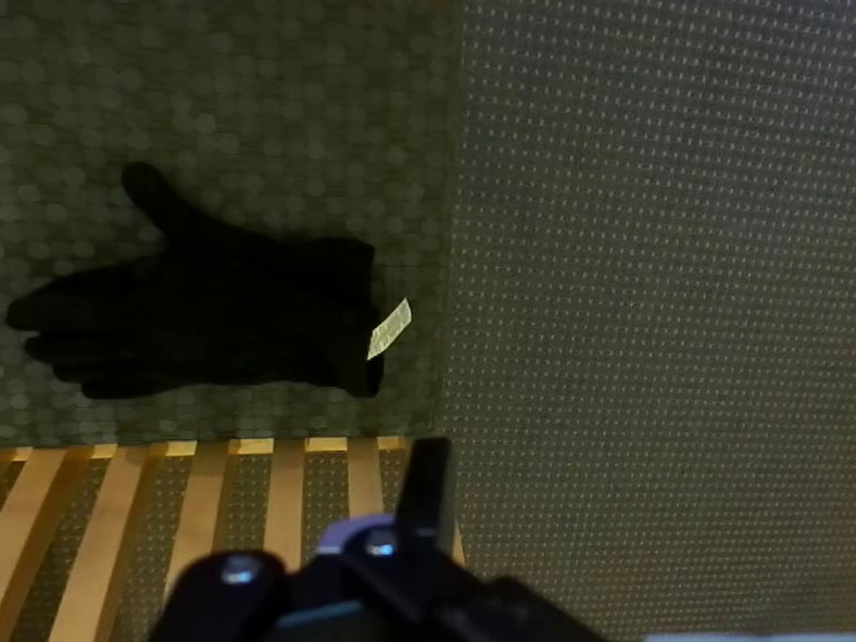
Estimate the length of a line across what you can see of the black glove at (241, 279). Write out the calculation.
Physical span: about 22.6 cm
Edges: (51, 281), (369, 278)
Apparent span = sqrt((369 - 51)^2 + (281 - 278)^2) = 318 px
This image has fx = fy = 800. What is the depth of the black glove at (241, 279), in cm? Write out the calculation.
Distance from the camera = focal length * physical span / apparent span = 800 * 22.6 / 318 = 56.9 cm
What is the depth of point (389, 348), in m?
0.675
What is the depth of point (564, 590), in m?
1.771
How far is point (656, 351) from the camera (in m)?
1.538
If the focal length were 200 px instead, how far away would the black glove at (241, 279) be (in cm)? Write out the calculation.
Distance from the camera = focal length * physical span / apparent span = 200 * 22.6 / 318 = 14.2 cm
